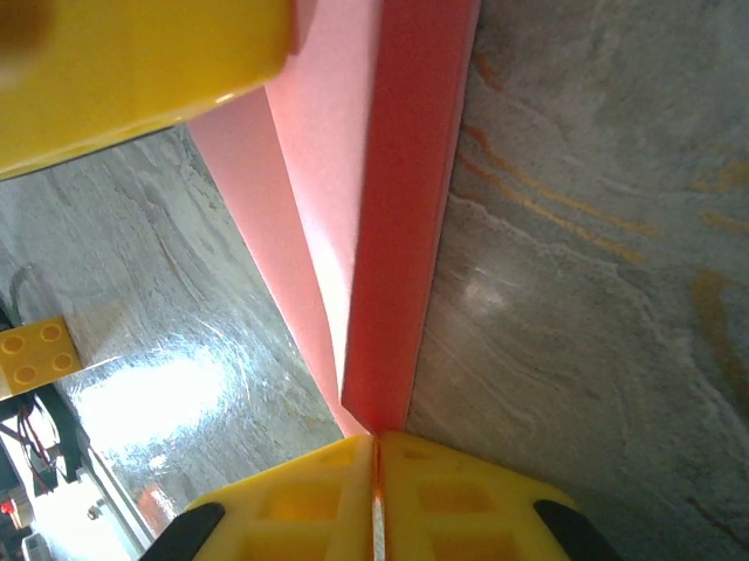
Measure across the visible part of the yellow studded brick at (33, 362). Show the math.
Real span ≈ 3.1 cm
Edge pixels: (22, 326), (41, 385)
Apparent span = sqrt((41 - 22)^2 + (385 - 326)^2) = 62 px
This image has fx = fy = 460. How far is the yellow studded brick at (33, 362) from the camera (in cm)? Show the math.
Distance from the camera = focal length * real span / apparent span = 460 * 3.1 / 62 = 23.0 cm
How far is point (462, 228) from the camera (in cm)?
6.8
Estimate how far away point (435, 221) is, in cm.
7.1
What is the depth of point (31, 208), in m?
0.224
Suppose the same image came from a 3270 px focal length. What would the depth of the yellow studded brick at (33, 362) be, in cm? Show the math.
Distance from the camera = focal length * real span / apparent span = 3270 * 3.1 / 62 = 163.5 cm
